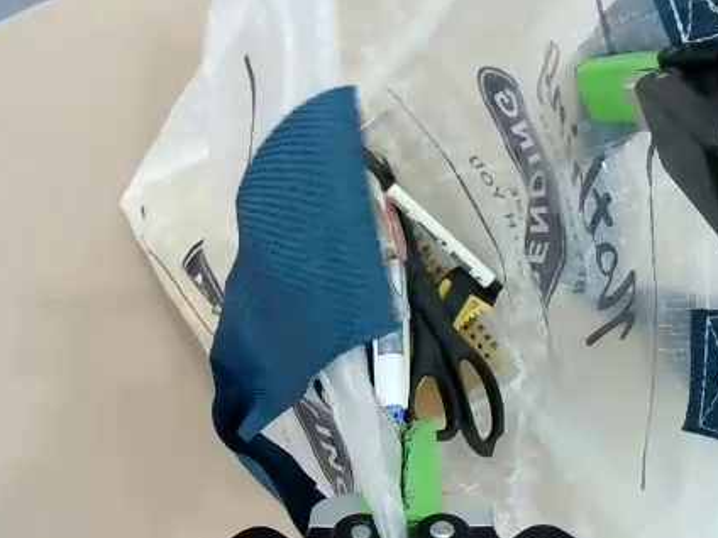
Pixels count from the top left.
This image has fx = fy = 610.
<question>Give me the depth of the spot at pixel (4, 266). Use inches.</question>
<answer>13.6 inches</answer>
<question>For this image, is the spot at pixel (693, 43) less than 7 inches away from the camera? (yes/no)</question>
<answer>yes</answer>
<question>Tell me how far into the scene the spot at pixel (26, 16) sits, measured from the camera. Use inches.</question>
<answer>14.2 inches</answer>
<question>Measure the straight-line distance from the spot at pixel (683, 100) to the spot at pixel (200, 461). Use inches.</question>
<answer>13.3 inches</answer>
